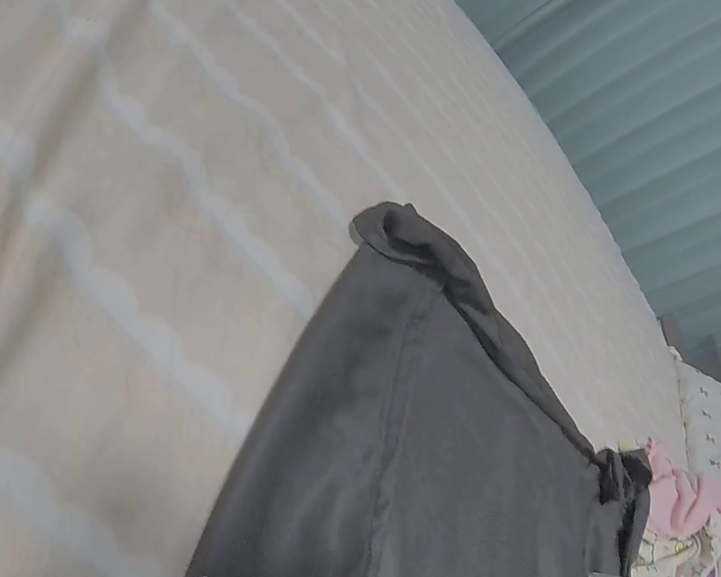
Quick check: how far is pixel column 372, row 45 from pixel column 56, row 417 (millimeters)?
around 482 mm
How far is pixel column 114, row 489 from me, looking through this camera (millimeters)?
around 122 mm
How far back from the lens is pixel column 56, row 417 (millimeters)?
around 121 mm
